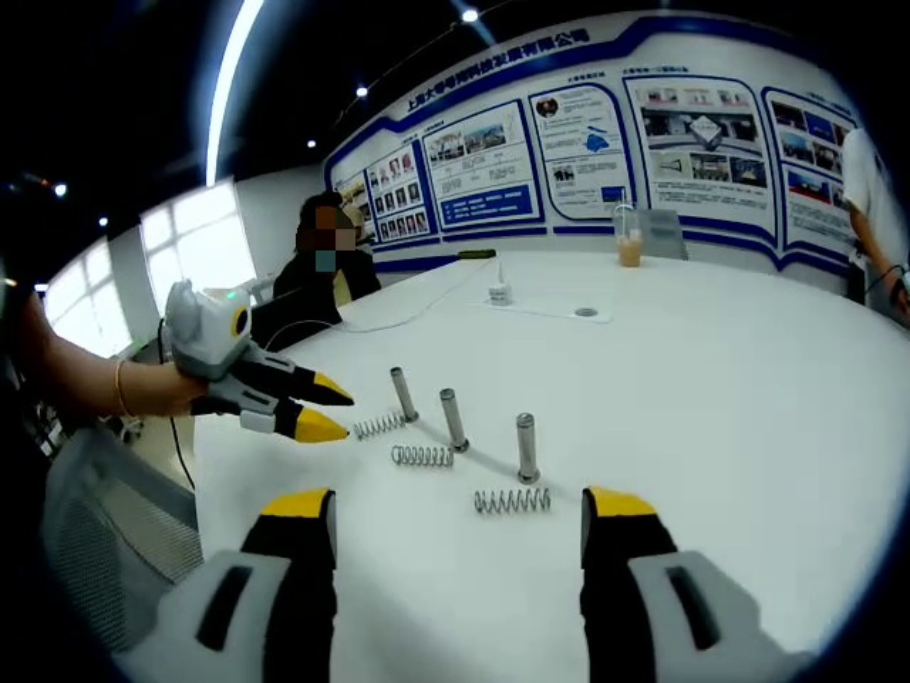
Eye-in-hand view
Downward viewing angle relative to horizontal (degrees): 23
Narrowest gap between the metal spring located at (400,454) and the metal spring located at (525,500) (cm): 3.9
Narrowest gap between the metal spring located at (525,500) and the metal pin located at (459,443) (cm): 4.9
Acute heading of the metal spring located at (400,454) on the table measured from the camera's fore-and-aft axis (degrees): 76
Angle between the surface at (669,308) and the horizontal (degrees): 0
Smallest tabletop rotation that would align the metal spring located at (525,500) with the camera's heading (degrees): 77
